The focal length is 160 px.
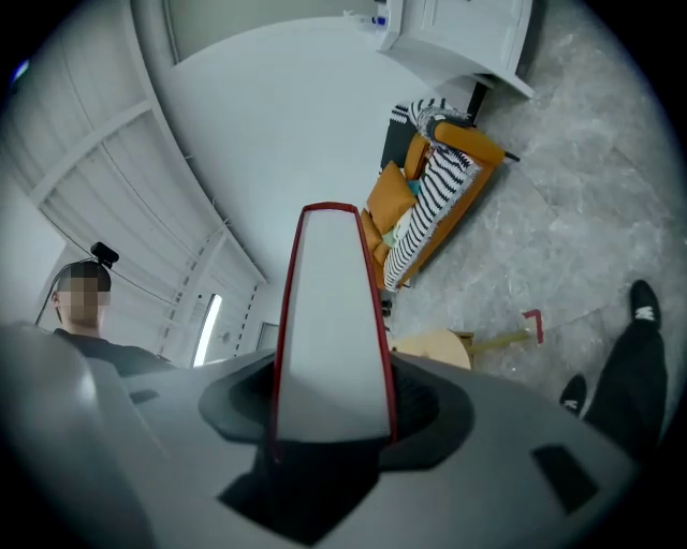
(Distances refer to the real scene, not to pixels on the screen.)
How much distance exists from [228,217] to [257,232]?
0.489m

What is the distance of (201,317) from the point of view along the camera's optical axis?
6.614ft

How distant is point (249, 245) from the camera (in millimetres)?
2571

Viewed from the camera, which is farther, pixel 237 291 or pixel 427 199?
pixel 237 291

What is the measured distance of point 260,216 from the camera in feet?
6.523

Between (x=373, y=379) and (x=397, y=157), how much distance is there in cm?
145.6

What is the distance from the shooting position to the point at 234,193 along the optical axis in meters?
1.694

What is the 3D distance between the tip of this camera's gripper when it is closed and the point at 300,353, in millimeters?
33

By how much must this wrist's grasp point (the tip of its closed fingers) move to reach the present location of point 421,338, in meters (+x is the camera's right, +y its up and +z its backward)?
(0.417, -0.247, -0.598)

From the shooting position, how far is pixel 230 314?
109.56 inches

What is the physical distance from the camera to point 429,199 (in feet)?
2.920

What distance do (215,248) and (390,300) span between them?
2905 millimetres

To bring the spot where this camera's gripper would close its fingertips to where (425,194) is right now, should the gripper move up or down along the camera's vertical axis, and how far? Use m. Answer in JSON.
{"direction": "up", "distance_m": 0.597}

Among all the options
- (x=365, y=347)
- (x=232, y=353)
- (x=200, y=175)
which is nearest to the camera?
(x=365, y=347)

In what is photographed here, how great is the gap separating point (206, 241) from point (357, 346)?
274.5 cm

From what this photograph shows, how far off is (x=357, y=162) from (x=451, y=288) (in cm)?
134.0

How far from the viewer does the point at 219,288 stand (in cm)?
242.0

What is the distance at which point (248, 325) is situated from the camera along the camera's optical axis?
3392 mm

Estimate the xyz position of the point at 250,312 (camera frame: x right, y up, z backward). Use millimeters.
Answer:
(-2011, -855, -3523)

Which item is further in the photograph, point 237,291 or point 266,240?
point 237,291

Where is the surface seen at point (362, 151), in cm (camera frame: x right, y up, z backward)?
(22.3, 106.9, -118.3)

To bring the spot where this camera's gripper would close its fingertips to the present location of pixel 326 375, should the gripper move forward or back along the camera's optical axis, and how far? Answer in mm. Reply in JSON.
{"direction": "back", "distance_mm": 34}

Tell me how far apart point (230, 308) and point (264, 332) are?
3.698ft

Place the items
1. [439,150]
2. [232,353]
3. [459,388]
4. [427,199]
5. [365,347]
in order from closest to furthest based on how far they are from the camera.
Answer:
[459,388], [365,347], [439,150], [427,199], [232,353]

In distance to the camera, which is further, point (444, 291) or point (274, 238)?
point (274, 238)

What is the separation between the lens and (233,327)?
292.6 cm

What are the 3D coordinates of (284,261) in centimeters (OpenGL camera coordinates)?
(-93.0, 27.5, -286.6)
